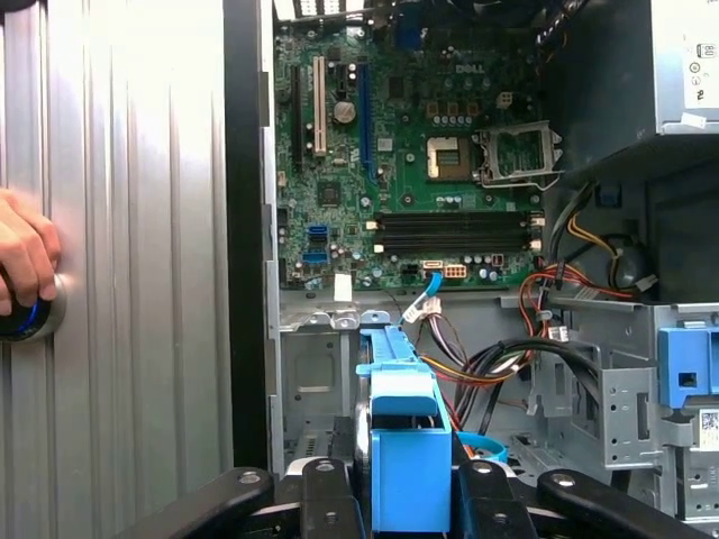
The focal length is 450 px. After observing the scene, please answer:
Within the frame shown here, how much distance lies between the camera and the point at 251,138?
0.245 meters

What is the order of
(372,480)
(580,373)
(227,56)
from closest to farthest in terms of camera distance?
(372,480) → (227,56) → (580,373)

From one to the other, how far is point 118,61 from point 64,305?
0.237 metres

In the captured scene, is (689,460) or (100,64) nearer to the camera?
(689,460)

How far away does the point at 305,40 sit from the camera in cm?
40.7

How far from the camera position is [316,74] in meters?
0.395

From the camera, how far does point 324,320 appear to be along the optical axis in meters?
0.260

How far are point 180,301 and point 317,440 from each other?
18.1 cm

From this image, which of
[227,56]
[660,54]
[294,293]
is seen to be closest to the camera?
[227,56]

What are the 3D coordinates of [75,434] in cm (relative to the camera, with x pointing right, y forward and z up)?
(-26.5, 41.0, -14.8)

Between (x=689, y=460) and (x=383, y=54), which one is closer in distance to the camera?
(x=689, y=460)

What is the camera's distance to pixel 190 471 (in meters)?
0.414

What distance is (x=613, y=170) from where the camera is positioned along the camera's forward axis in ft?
1.184

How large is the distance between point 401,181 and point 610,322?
20.7 centimetres

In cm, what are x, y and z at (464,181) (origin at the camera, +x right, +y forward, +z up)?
(9.6, 40.8, 8.6)

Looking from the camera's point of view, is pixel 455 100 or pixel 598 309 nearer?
pixel 598 309

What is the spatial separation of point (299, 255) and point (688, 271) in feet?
1.103

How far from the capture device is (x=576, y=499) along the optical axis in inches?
3.89

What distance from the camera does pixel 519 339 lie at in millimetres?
359

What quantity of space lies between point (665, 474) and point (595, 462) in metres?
0.070

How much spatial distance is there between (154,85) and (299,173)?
0.166 metres

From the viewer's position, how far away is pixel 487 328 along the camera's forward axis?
1.382ft

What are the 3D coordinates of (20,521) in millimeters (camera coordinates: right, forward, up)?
(-312, 405, -227)
